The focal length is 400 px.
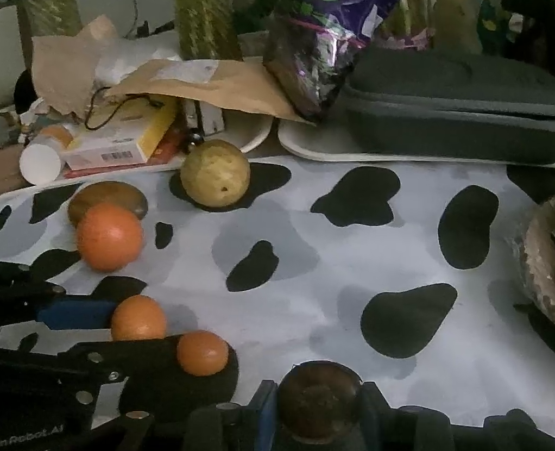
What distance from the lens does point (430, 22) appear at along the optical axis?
1.401 feet

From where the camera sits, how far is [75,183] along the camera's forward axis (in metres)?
0.385

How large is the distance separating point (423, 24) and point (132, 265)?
0.406 m

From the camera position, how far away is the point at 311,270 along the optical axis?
10.26 inches

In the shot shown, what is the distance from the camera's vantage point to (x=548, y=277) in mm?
210

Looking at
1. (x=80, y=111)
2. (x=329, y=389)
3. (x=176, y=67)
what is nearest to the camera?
(x=329, y=389)

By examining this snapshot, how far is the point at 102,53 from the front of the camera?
488mm

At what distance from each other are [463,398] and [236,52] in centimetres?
44.9

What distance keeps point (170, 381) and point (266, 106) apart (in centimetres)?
25.9

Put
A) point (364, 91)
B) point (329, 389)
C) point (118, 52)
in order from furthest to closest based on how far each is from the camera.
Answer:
1. point (118, 52)
2. point (364, 91)
3. point (329, 389)

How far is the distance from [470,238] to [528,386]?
0.375 ft

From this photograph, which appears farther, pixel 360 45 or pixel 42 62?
pixel 42 62

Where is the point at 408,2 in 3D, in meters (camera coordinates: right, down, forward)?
(0.139, -0.263, 0.402)

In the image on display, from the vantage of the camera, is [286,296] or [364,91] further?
[364,91]

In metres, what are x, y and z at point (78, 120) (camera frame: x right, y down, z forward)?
(-0.241, -0.134, 0.442)

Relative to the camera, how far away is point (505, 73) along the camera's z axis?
0.996 ft

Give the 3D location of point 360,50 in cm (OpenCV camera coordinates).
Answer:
(7.7, -17.6, 37.2)

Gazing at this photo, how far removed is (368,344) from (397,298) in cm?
3.6

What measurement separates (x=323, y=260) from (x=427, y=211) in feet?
0.293

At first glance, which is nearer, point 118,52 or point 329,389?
point 329,389

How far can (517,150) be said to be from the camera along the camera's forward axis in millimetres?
296

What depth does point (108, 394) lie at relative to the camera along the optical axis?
219 millimetres

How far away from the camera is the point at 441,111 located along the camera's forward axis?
0.291m
